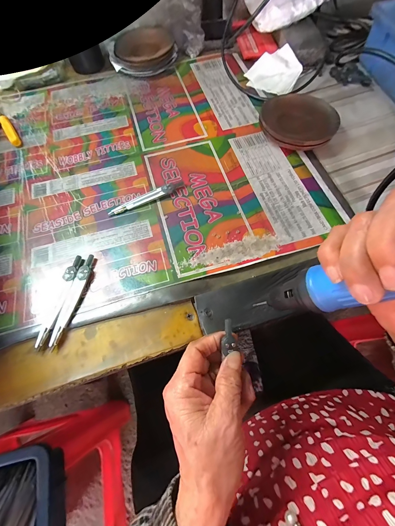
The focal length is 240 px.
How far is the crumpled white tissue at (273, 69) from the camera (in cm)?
43.5
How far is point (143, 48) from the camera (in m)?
0.45
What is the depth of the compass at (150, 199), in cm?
33.4
